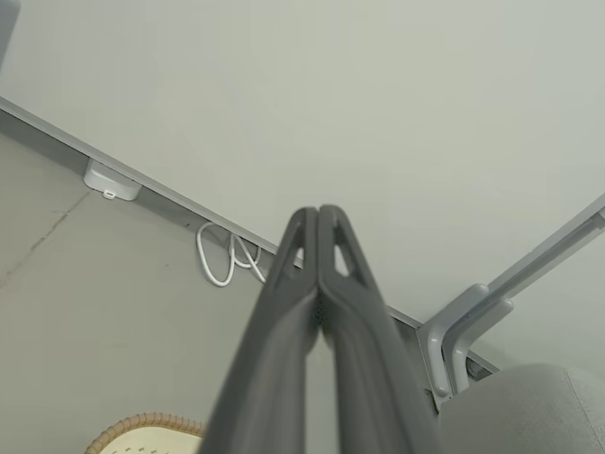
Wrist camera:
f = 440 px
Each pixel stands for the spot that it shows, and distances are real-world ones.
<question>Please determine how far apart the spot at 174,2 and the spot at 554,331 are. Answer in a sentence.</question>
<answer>The distance is about 99.9 centimeters.</answer>
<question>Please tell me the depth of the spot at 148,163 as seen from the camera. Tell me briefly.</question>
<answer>Maybe 76.6 centimeters.</answer>
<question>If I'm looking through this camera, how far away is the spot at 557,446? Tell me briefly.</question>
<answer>54.7 centimeters from the camera.</answer>
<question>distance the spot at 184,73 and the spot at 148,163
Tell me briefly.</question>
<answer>Just about 18.1 centimeters.</answer>
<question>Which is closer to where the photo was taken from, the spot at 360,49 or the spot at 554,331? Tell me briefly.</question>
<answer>The spot at 360,49.</answer>
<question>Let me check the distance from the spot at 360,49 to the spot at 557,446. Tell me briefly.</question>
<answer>Around 59.1 centimeters, point to point.</answer>
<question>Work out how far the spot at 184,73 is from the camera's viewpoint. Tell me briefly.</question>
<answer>Roughly 66.3 centimeters.</answer>
